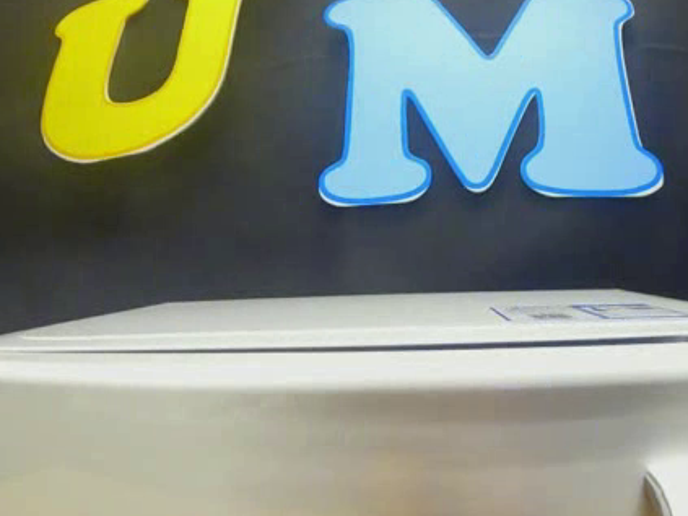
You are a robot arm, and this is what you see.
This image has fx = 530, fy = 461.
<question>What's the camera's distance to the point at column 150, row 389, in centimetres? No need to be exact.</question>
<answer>14 cm.</answer>
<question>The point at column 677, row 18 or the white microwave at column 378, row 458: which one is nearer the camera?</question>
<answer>The white microwave at column 378, row 458.</answer>
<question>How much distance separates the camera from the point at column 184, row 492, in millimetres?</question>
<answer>133 mm.</answer>
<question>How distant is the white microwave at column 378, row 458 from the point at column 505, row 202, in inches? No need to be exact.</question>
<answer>17 in.</answer>
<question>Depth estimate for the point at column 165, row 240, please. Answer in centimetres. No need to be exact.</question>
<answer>57 cm.</answer>
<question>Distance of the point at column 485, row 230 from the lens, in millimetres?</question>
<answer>507 mm.</answer>
